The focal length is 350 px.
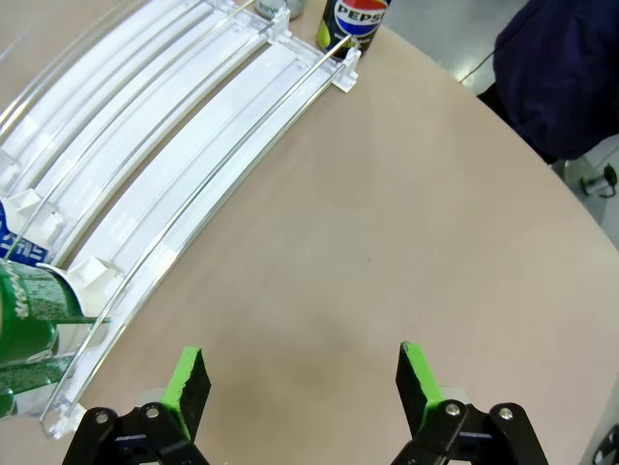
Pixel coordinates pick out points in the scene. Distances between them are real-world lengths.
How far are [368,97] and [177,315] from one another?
0.24 m

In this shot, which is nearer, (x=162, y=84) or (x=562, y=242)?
(x=162, y=84)

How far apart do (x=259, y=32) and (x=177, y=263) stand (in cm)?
21.7

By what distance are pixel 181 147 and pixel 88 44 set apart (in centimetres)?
17.8

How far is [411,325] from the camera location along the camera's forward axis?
26.3cm

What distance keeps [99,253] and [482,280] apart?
0.31 meters

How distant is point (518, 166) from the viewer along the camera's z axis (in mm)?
314

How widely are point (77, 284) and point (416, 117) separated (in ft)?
0.98

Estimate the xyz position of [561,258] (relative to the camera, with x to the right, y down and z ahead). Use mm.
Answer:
(264, 16, 305)

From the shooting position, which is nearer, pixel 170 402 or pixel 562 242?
pixel 170 402

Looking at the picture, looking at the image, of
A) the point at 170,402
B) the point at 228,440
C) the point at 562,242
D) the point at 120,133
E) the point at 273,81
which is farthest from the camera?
the point at 562,242

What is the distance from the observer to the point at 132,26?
0.27m

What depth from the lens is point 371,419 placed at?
24.3 cm

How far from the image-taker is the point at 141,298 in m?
0.23

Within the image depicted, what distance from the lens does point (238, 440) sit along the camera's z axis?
8.82 inches

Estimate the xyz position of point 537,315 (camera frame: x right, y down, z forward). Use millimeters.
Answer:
(218, 70, 286)

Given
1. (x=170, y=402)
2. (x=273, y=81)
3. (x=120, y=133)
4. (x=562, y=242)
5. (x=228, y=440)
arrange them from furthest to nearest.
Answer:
(x=562, y=242) > (x=273, y=81) > (x=120, y=133) > (x=228, y=440) > (x=170, y=402)

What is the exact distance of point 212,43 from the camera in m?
0.28

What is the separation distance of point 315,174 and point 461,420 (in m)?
0.22

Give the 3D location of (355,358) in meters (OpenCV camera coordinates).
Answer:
(0.033, 0.086, 0.250)

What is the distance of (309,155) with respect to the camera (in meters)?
0.28

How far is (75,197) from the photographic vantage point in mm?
232

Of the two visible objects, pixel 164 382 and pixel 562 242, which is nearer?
pixel 164 382
